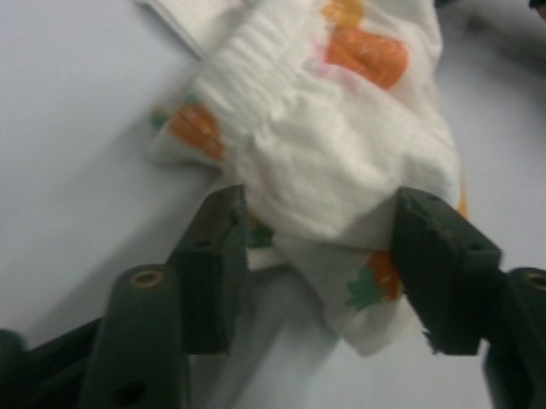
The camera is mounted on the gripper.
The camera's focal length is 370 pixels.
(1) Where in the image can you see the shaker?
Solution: not in this picture
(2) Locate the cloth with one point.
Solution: (326, 145)
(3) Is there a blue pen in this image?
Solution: nope
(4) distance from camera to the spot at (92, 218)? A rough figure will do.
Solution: 11cm
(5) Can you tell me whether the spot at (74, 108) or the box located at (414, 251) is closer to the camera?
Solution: box not visible
